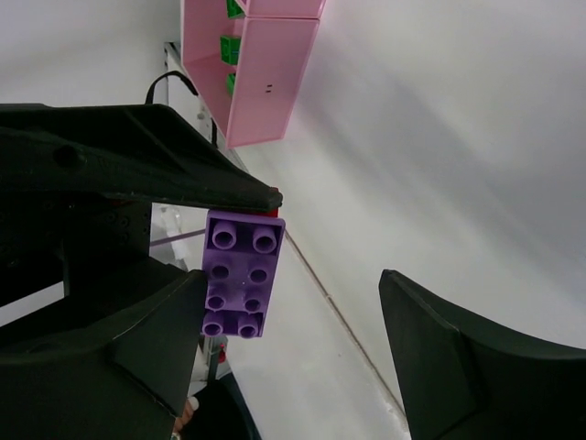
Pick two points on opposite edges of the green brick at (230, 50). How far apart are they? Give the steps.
Physical size ≈ 3.2 cm
Endpoints: (230, 37), (230, 64)
Size in the image = 64 − 37 = 27 px
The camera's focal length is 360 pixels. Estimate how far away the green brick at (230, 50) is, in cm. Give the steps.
Distance from the camera = focal length × physical size ÷ size in the image = 360 × 3.2 ÷ 27 = 42.7 cm
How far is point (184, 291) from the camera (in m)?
0.119
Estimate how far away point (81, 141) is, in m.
0.146
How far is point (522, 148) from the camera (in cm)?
21.1
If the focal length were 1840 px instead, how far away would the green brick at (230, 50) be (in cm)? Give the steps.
Distance from the camera = focal length × physical size ÷ size in the image = 1840 × 3.2 ÷ 27 = 218.1 cm
